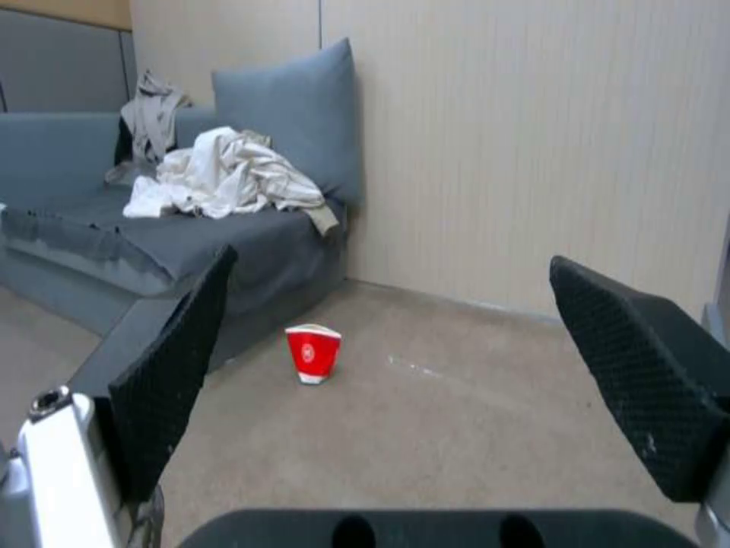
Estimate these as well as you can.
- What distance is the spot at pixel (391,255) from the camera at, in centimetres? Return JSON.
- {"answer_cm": 147.9}
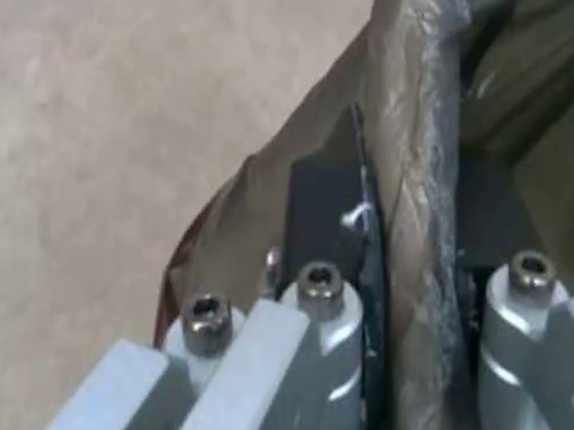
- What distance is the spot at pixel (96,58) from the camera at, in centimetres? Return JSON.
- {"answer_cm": 56.5}
